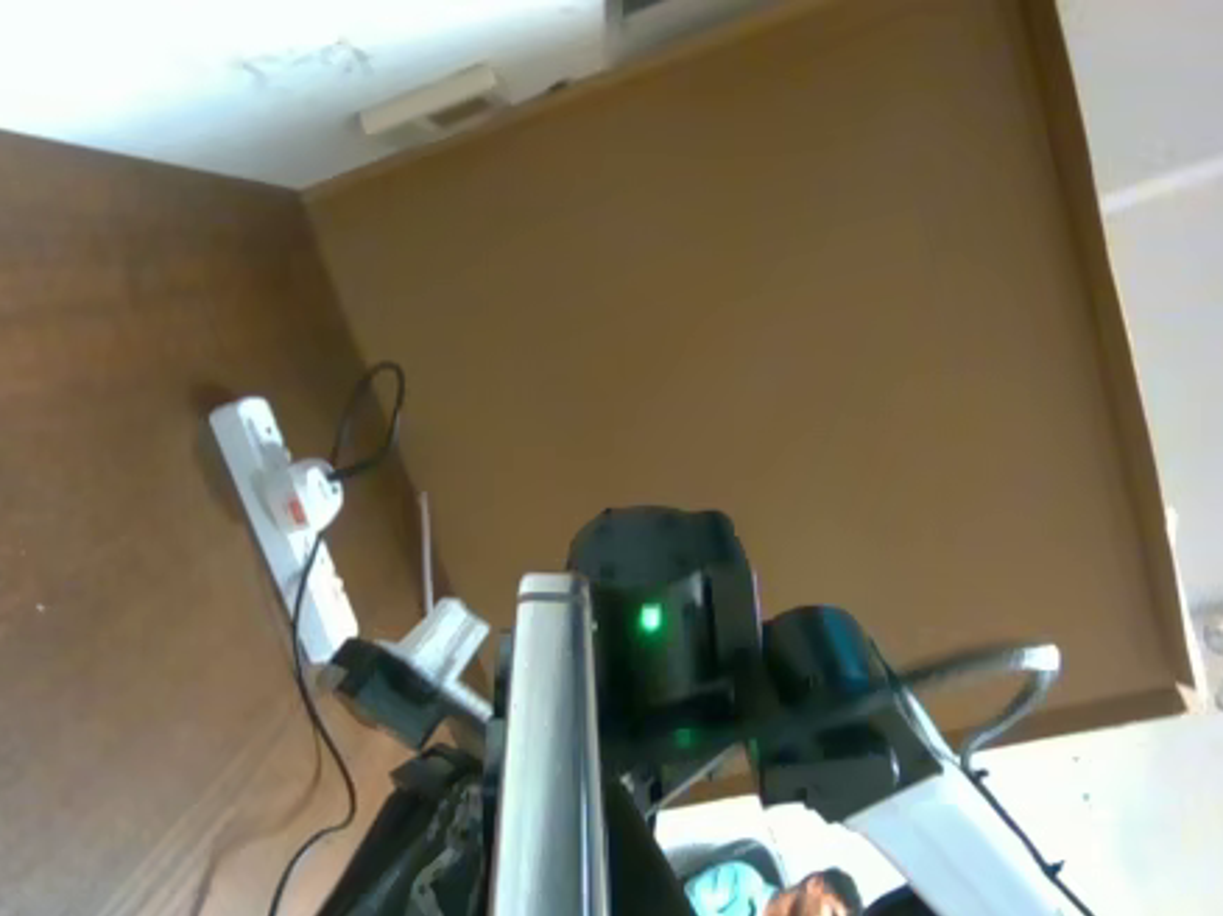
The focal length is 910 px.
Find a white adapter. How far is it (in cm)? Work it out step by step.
Pixel: (291, 498)
Edge pixels: (258, 539), (339, 507)
Size in pixels = sqrt((339 - 258)^2 + (539 - 507)^2) = 87 px
Actual size: about 6.6 cm
Depth = focal length * actual size / size in pixels = 910 * 6.6 / 87 = 69.0 cm
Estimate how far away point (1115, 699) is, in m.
1.026
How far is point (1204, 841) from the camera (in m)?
2.655
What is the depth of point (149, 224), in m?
0.649
